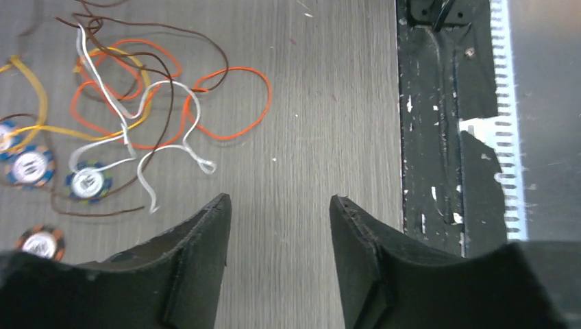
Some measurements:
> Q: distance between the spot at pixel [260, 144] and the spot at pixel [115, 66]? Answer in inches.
about 6.4 in
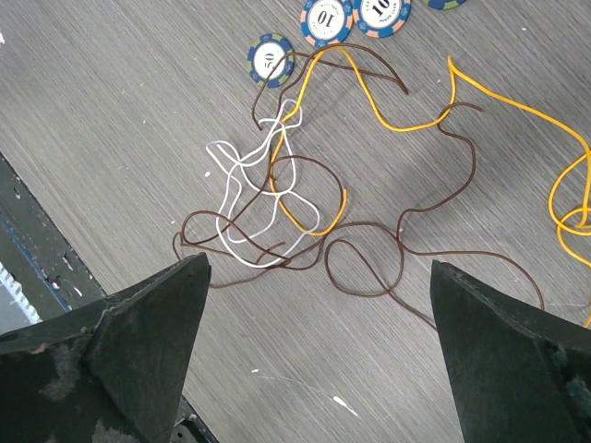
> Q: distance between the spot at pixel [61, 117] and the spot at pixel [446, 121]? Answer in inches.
about 14.7 in
